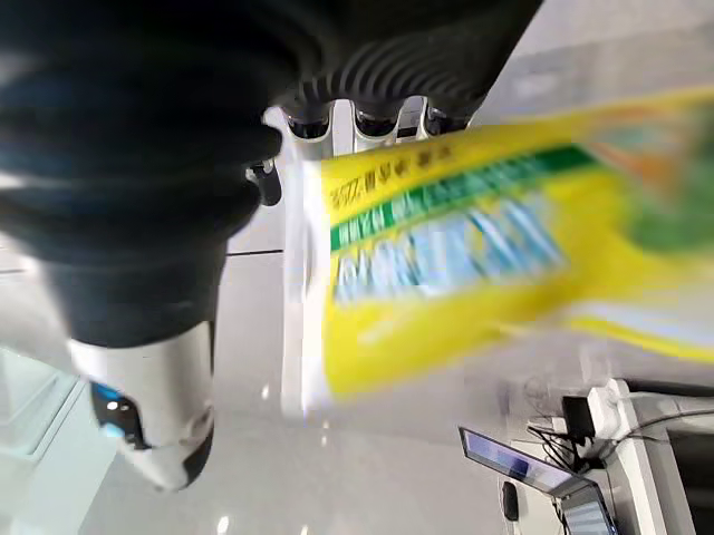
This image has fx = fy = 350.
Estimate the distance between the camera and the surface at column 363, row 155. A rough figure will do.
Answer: approx. 5 inches
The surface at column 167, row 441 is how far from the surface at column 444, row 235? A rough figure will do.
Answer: approx. 4 inches
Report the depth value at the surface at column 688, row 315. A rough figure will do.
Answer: approx. 4 inches
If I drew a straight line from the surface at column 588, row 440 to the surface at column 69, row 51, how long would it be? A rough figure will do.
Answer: approx. 37 inches
